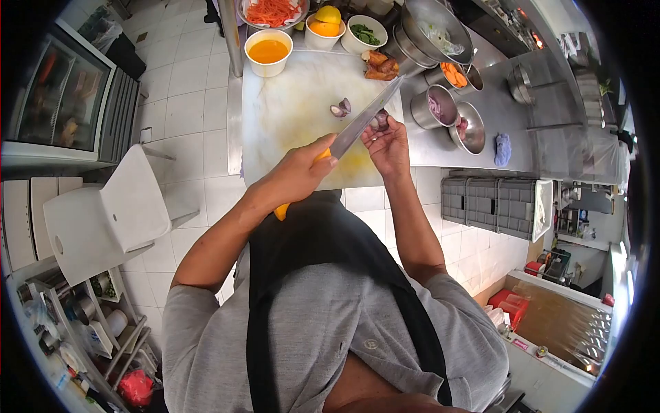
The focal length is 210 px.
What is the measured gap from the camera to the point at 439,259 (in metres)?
0.357

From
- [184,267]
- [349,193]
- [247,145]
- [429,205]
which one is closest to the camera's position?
[184,267]

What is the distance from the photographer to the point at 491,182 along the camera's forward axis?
1060mm

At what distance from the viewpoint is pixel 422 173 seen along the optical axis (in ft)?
5.033

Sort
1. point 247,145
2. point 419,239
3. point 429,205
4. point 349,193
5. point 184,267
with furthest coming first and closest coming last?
point 429,205
point 349,193
point 247,145
point 419,239
point 184,267

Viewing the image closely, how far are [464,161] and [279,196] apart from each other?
24.17 inches

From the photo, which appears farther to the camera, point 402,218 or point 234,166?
point 234,166

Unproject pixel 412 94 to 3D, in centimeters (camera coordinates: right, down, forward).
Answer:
(26.4, -32.5, 50.5)

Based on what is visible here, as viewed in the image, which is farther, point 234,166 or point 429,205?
point 429,205

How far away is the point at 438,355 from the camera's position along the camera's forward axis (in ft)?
0.478

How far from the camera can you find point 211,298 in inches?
10.27

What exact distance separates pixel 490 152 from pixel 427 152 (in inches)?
14.65

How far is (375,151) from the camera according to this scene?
0.414 meters

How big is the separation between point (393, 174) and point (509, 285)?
3.003 metres

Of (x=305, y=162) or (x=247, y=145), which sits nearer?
(x=305, y=162)

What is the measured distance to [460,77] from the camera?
0.453 metres

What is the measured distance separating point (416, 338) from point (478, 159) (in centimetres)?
69.5

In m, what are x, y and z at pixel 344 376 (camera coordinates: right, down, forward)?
(0.019, 0.138, 0.131)

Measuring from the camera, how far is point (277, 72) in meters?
0.391

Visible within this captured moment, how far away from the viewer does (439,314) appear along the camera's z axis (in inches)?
7.73

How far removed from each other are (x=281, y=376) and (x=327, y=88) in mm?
507

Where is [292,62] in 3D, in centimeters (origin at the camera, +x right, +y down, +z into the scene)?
(-6.6, -33.3, 39.9)

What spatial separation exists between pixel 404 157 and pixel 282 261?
28.5 centimetres
